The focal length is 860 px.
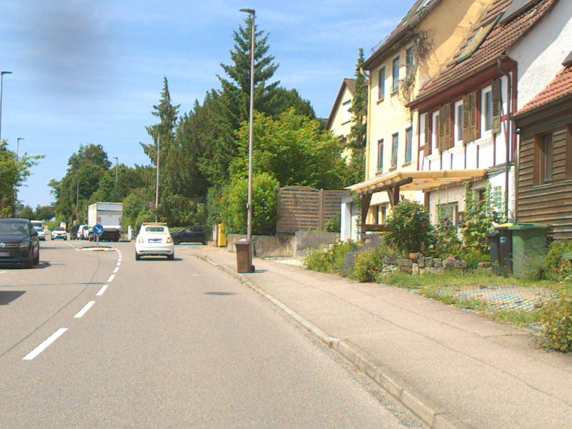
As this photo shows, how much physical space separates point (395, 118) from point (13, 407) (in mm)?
24000

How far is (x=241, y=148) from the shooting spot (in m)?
42.7

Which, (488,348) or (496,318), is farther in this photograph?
(496,318)

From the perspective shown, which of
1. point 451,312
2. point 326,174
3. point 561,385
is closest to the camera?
point 561,385

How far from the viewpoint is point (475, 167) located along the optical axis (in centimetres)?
2160

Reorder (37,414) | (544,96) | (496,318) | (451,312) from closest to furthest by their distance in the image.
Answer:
(37,414), (496,318), (451,312), (544,96)

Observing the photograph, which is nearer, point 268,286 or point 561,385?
point 561,385

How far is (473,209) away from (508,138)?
1866mm

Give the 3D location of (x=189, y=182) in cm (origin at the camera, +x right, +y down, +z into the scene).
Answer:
(-605, -189, 5391)

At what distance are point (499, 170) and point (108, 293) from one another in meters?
9.54

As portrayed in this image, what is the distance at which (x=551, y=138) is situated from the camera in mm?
18186

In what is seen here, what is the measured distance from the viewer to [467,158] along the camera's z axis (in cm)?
2317

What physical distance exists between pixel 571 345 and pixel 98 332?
6.26m

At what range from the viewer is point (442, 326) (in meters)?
11.7

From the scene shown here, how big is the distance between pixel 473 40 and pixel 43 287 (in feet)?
50.3

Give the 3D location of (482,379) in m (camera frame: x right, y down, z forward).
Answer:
(1.75, 1.41, 7.88)

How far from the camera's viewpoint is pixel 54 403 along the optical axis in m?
7.29

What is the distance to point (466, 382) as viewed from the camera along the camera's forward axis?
7792 mm

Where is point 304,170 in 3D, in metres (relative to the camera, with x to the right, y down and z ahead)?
(0.89, -2.04, 42.53)

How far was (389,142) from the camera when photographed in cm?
3049

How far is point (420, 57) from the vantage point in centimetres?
2736

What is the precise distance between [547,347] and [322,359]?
245cm
